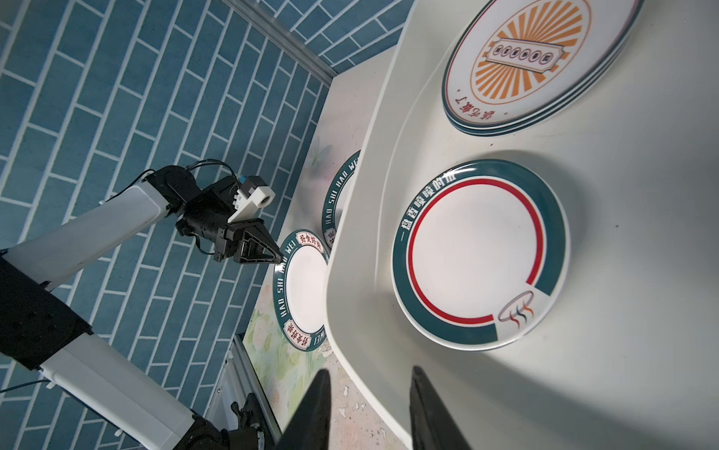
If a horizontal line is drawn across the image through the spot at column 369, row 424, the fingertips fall above it.
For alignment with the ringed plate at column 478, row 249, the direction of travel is right.
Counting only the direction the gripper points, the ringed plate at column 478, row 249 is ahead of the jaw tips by 6.2 in.
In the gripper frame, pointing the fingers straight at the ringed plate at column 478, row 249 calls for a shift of 4.6 in to the right and 1.5 in down.
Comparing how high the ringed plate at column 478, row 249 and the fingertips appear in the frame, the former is higher.
